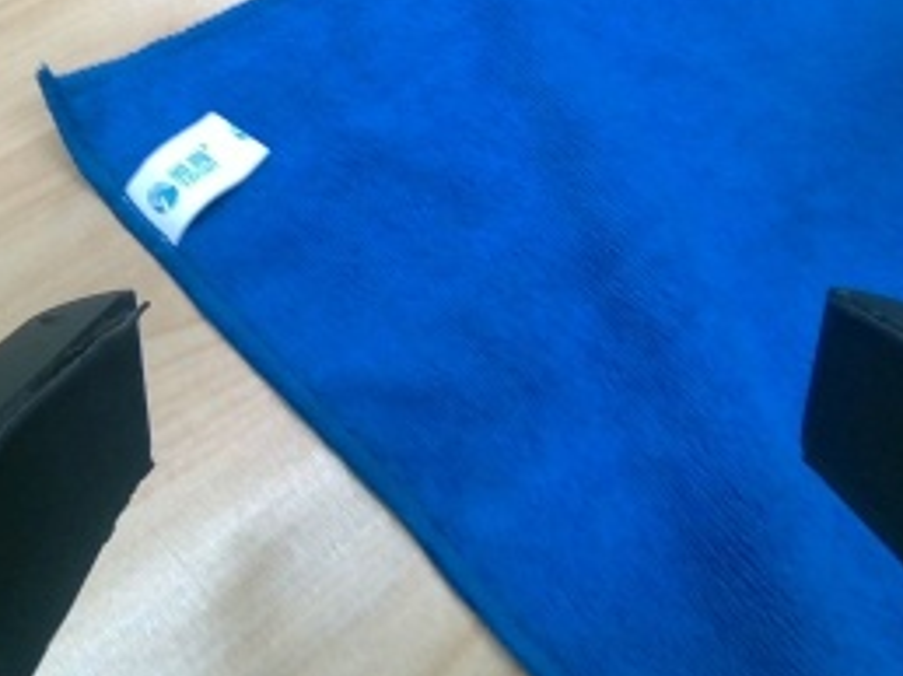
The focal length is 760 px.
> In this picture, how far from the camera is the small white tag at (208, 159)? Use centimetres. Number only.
19.4
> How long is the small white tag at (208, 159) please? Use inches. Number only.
1.3
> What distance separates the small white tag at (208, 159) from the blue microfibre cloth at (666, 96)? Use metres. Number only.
0.128
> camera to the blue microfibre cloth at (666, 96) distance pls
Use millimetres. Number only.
214
